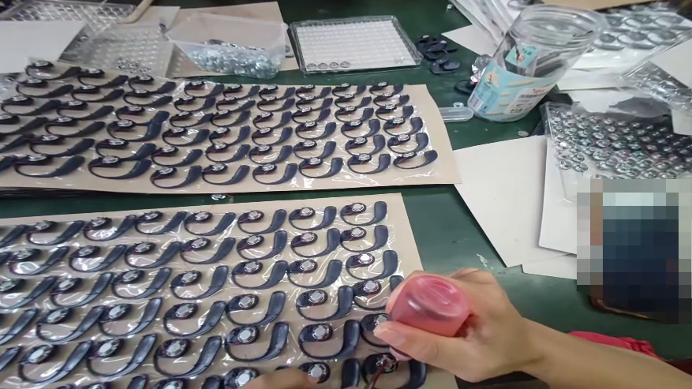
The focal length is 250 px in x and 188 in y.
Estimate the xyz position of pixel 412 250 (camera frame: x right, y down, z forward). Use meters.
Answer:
(0.072, 0.080, 0.254)

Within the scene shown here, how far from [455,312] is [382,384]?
13.6cm

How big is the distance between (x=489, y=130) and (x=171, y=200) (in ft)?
1.471

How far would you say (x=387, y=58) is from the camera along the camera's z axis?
0.480 metres

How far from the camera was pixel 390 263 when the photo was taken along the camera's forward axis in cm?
24.1

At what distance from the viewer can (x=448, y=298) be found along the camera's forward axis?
127 millimetres

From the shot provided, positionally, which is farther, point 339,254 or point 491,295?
point 339,254

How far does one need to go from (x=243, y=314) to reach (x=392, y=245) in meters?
0.167

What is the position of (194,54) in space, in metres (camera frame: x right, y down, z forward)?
(-0.247, -0.300, 0.447)

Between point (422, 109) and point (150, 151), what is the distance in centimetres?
36.4

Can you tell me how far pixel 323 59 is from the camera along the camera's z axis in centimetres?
47.5

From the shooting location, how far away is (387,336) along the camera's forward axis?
0.124 m

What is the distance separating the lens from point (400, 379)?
176 millimetres

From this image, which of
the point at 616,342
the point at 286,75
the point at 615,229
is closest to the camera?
the point at 616,342

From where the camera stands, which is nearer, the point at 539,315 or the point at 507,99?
the point at 539,315

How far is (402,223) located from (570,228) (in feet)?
0.597

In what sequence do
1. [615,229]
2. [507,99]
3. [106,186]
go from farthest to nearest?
[507,99] > [106,186] > [615,229]

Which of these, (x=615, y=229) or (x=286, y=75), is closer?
(x=615, y=229)

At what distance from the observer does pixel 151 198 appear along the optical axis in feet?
0.963

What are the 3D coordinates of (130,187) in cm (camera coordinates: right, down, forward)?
(-24.3, -0.8, 29.0)

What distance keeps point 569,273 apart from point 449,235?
133 millimetres

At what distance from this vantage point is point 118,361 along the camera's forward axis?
0.633 feet

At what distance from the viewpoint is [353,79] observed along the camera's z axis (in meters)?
0.462
